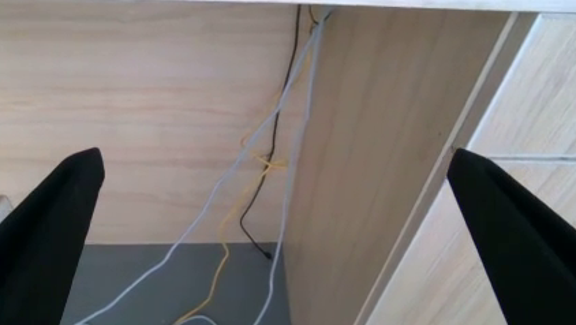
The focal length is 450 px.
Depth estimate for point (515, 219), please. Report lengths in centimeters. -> 13.0 cm.
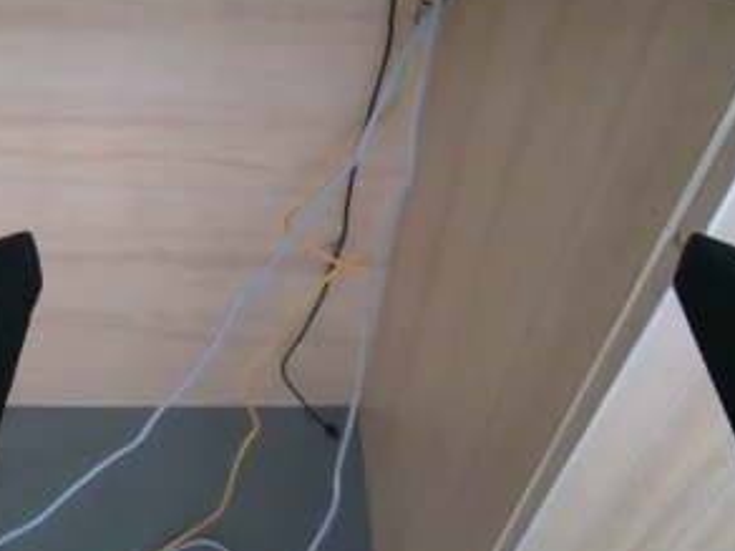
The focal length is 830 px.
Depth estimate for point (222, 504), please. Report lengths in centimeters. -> 130.9 cm.
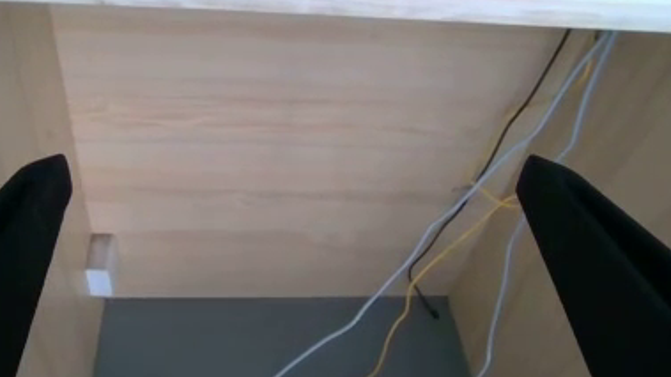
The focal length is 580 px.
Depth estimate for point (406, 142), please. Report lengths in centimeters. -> 110.9 cm.
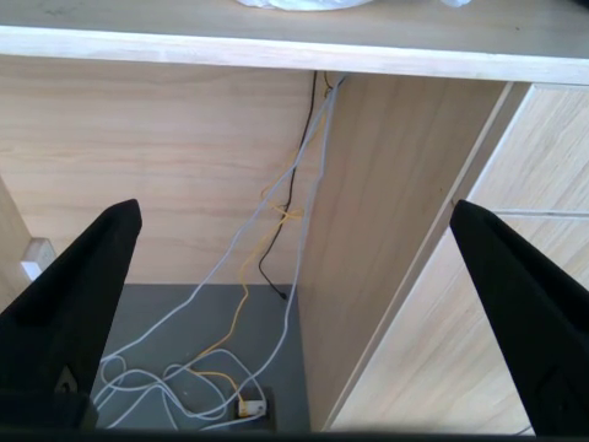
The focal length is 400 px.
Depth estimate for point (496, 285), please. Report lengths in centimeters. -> 13.6 cm.
